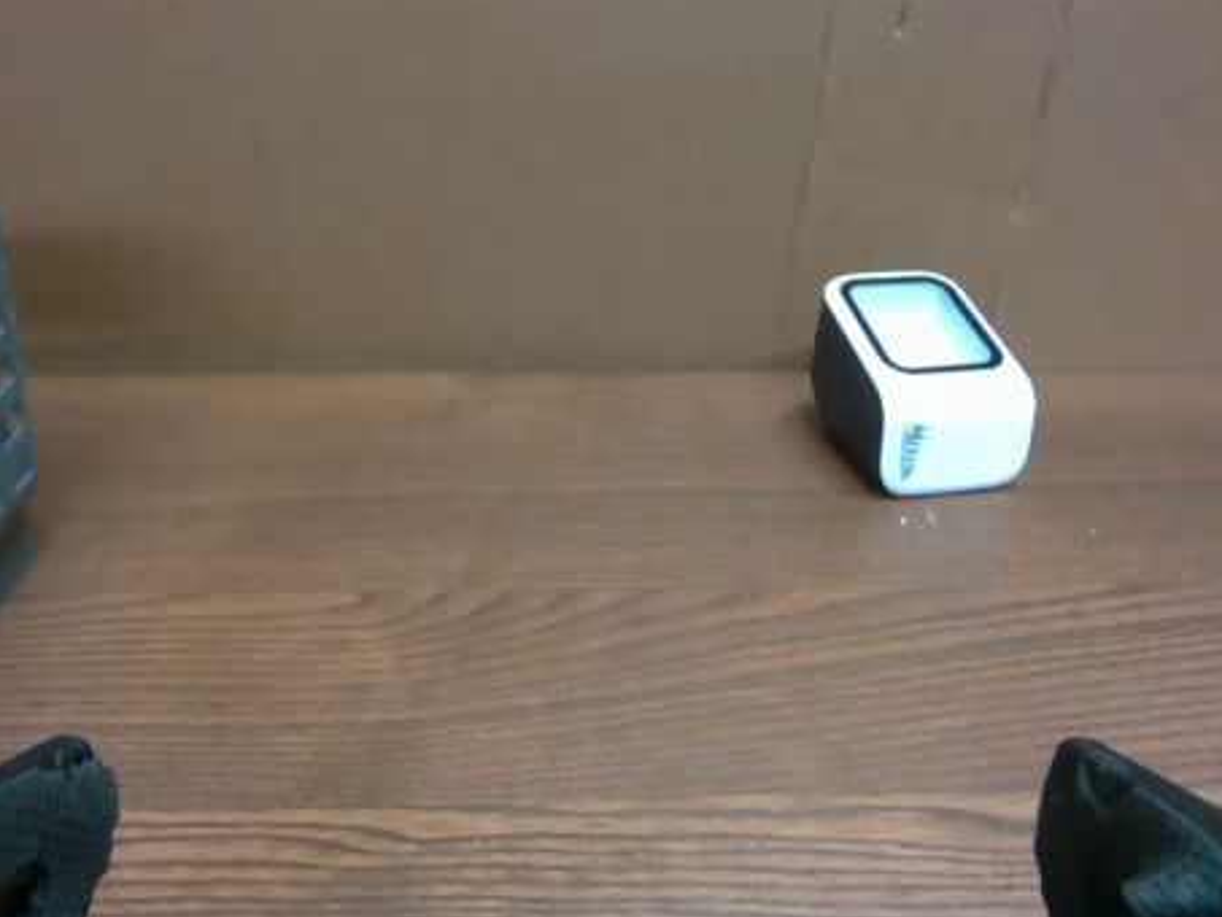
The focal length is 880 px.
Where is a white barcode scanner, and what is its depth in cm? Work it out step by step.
Location: (923, 392)
Opposite edges: (813, 384), (1031, 384)
Size in the image = 1031 − 813 = 218 px
Physical size ≈ 11.9 cm
Depth = focal length × physical size / size in the image = 880 × 11.9 / 218 = 48.0 cm
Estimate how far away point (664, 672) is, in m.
0.358
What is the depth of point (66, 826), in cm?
8.1
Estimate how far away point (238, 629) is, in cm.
38.1
